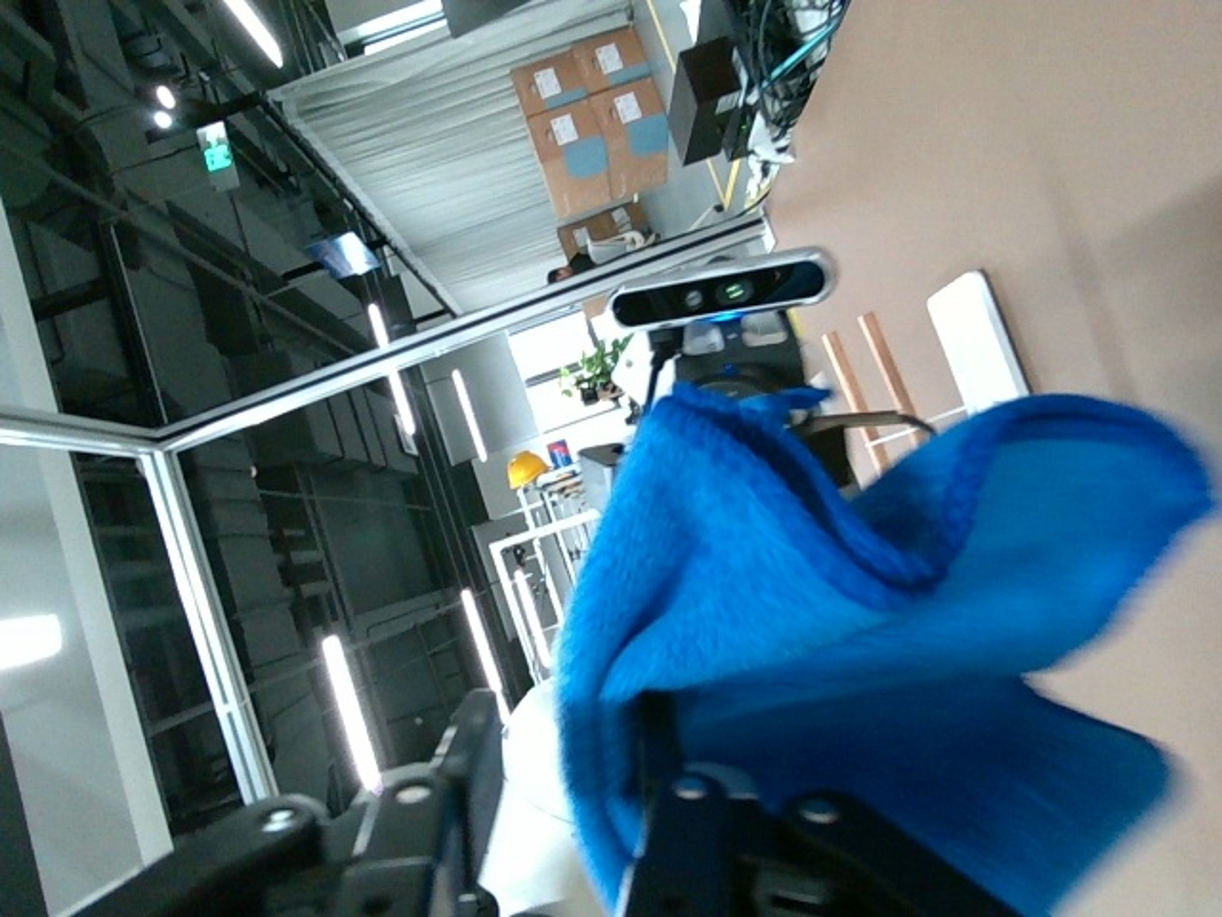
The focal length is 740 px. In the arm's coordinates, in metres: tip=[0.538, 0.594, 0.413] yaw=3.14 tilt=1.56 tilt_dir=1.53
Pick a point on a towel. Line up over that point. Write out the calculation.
Towel: at (837, 644)
Spot straight below the gripper: right of the picture
Gap right in the picture ~ -0.008 m
Gap up in the picture ~ 0.022 m
Picture right, in the arm's axes = (cos(yaw), sin(yaw)) = (cos(3.14), sin(3.14)) = (-1.000, 0.002)
Picture up, in the arm's axes = (-sin(yaw), cos(yaw)) = (-0.002, -1.000)
Move = gap right * picture right + gap up * picture up = -0.008 * (-1.000, 0.002) + 0.022 * (-0.002, -1.000) = (0.008, -0.022) m
Goal = tip + move = (0.538, 0.594) + (0.008, -0.022) = (0.546, 0.572) m
Length of the move = sqrt(0.008**2 + (-0.022)**2) = 0.023 m
Lined up before the move (within 0.02 m)? 0.023 >= 0.02, so no
